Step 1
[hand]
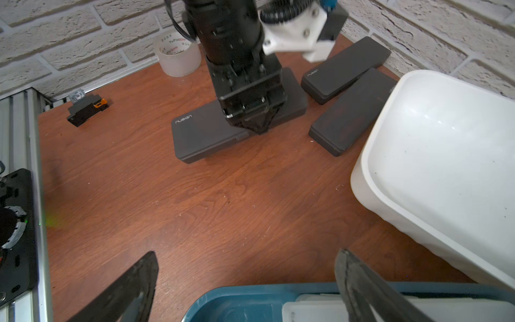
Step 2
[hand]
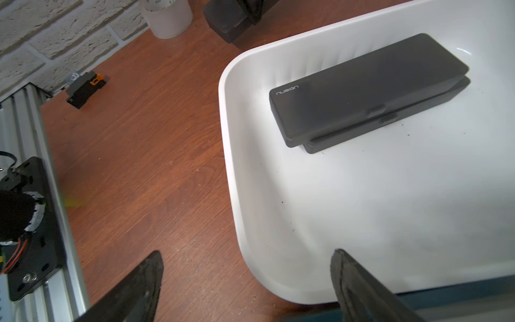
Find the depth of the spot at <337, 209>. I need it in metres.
~0.204 meters.
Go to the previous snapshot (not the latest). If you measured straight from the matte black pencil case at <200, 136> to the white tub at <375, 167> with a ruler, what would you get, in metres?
~0.286 meters.
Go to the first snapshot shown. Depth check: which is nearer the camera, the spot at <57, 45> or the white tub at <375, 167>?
The white tub at <375, 167>.
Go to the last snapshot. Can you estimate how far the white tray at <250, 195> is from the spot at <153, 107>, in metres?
~0.248 meters.
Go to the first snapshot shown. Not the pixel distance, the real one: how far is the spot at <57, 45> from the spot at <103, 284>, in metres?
~0.467 meters.
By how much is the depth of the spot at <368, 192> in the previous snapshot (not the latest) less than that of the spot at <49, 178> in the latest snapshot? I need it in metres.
0.066 meters.
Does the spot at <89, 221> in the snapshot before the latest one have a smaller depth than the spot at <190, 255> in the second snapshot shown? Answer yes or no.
No.
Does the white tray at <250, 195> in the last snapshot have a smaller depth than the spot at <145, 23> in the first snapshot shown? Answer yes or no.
Yes.
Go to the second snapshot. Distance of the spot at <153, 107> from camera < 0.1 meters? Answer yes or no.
No.
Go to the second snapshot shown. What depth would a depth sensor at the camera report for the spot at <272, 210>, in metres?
~0.212 meters.
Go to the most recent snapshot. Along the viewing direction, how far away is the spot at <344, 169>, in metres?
~0.217 meters.
